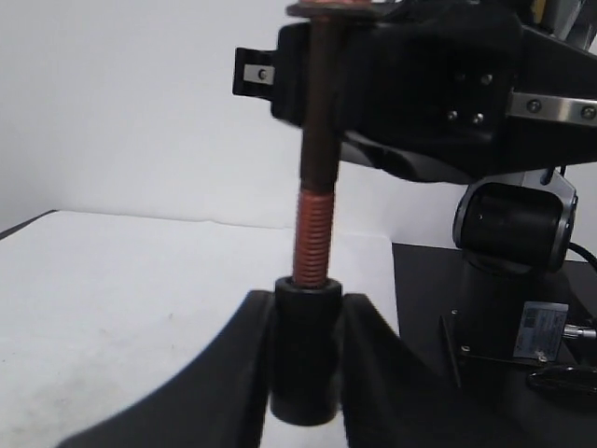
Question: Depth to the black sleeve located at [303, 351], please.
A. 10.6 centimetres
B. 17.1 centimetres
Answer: A.

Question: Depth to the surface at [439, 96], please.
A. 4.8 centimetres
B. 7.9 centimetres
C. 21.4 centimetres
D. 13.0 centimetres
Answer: D.

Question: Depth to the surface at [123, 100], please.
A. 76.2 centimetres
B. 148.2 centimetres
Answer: A.

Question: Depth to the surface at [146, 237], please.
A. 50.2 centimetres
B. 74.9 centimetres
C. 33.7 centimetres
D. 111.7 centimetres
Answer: B.

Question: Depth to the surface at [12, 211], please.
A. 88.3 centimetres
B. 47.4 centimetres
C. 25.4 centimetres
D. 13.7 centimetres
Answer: A.

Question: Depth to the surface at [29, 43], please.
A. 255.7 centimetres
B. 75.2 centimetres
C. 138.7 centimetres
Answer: B.

